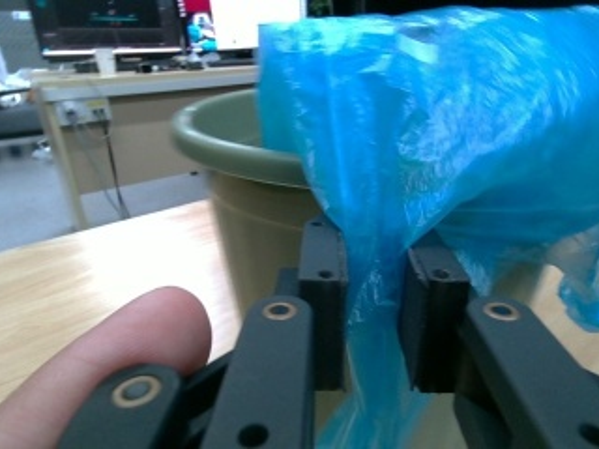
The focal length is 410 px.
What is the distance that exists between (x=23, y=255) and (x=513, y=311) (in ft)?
1.863

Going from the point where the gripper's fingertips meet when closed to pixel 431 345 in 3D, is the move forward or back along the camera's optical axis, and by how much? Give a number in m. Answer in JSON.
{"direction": "back", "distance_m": 0.036}

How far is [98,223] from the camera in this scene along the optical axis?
86.07 inches

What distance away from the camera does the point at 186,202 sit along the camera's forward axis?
245.1cm

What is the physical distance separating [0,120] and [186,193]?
1895mm

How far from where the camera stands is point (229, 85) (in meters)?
1.769

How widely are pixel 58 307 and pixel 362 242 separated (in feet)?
1.329

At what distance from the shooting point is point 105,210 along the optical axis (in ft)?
7.717

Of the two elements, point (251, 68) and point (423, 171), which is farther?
point (251, 68)

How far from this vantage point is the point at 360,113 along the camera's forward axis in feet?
0.316

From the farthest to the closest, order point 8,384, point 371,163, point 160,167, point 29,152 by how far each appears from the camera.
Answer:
point 29,152, point 160,167, point 8,384, point 371,163

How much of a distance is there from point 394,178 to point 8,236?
2.463 metres

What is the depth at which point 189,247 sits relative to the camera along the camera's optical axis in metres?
0.502

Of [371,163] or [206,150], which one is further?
[206,150]

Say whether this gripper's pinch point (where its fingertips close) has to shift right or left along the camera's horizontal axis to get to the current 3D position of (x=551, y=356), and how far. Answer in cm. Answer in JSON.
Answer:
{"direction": "right", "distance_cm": 1.9}

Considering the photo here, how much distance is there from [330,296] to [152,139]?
5.761 ft

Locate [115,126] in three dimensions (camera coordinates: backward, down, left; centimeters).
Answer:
(-159.2, -37.4, 69.6)

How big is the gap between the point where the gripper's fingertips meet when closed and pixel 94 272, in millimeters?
428

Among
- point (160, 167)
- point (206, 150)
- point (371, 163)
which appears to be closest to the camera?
point (371, 163)

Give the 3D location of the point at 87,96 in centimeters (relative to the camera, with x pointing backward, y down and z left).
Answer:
(-150.1, -45.8, 75.4)

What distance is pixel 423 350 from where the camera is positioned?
3.05 inches

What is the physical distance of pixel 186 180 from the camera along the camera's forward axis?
2798mm

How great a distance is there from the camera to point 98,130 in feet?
5.106

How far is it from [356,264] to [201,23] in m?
2.288

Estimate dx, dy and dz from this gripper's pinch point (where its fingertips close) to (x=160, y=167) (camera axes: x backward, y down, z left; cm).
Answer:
(-163.6, -24.7, 59.8)

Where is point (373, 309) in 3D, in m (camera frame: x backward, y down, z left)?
(-0.094, 0.020, -0.017)

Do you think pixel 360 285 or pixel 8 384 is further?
pixel 8 384
